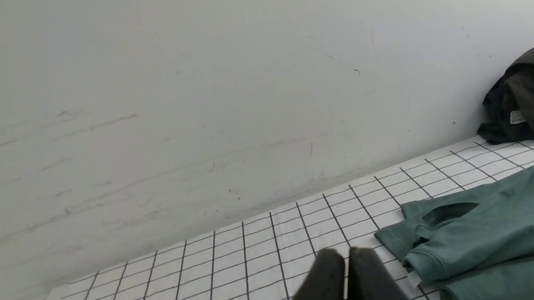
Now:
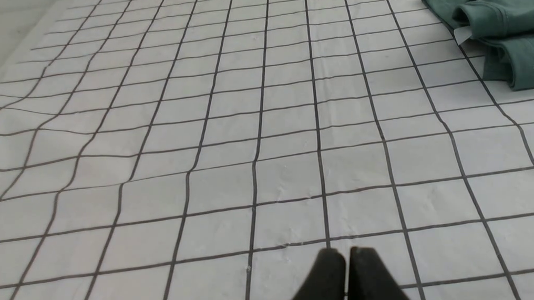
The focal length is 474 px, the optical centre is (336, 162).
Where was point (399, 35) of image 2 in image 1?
hidden
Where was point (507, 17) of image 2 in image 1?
[445, 265]
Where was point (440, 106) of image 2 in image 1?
out of view
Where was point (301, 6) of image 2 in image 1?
[275, 260]
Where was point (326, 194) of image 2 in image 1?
out of view
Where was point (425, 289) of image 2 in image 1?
out of view
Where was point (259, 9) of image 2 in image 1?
[239, 269]
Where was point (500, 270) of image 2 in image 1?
out of view
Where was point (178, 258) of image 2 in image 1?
out of view
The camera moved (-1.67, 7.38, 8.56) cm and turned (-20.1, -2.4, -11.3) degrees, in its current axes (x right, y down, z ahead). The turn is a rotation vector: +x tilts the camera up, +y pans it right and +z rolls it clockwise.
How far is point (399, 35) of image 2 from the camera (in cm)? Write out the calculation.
In image 1: hidden, so can't triangulate
Depth ≈ 48.6 cm
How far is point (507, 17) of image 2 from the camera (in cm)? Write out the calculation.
In image 1: (445, 265)
Lens distortion: small
With the camera's turn undone = (445, 265) rotated by (20.1, 2.4, 11.3) degrees = (458, 119)
Parallax in y = 119 − 17 = 102 px
Pixels from centre = 119 − 162 = -43 px
Depth = (focal length × move down − pixels from centre × move ahead) ÷ parallax = (474 × 7.38 − (-43) × 8.56) ÷ 102 = (3498.12 − (-368.08)) ÷ 102 = 3866.2 ÷ 102 = 37.9 cm
